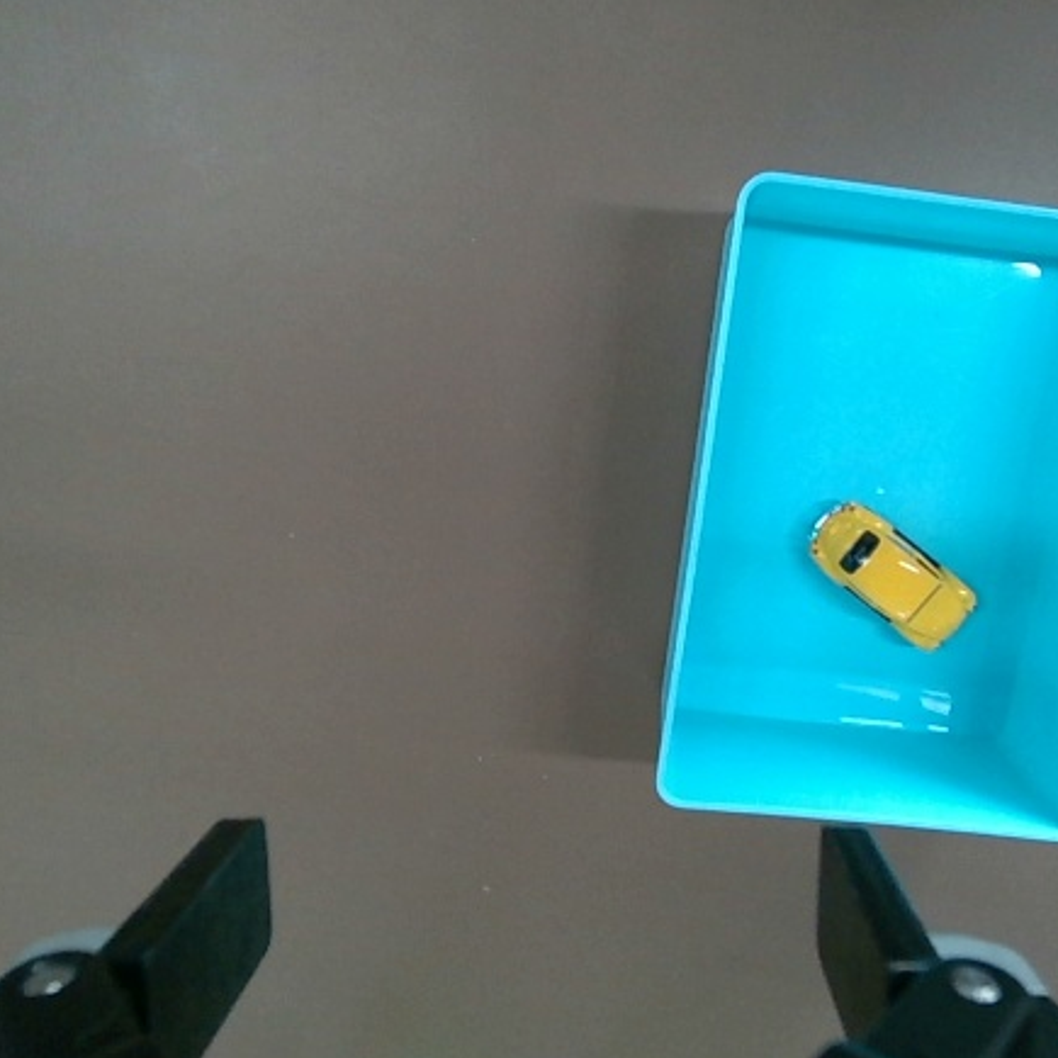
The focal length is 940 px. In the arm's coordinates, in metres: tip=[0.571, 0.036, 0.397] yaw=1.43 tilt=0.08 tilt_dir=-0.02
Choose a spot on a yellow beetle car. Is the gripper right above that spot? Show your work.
Yellow beetle car: pixel (864, 555)
Where the gripper would land: (581, 478)
Gap right in the image ≈ 0.160 m
Gap up in the image ≈ -0.043 m
Image right, in the arm's axes = (cos(yaw), sin(yaw)) = (cos(1.43), sin(1.43)) = (0.140, 0.990)
Image up, in the arm's axes = (-sin(yaw), cos(yaw)) = (-0.990, 0.140)
Move = gap right × image right + gap up × image up = 0.160 × (0.140, 0.990) + (-0.043) × (-0.990, 0.140) = (0.065, 0.152) m
Target = tip + move = (0.571, 0.036) + (0.065, 0.152) = (0.636, 0.188) m
Length of the move = √(0.065² + 0.152²) = 0.165 m
Lined up (within 0.02 m)? 0.165 ≥ 0.02, so no
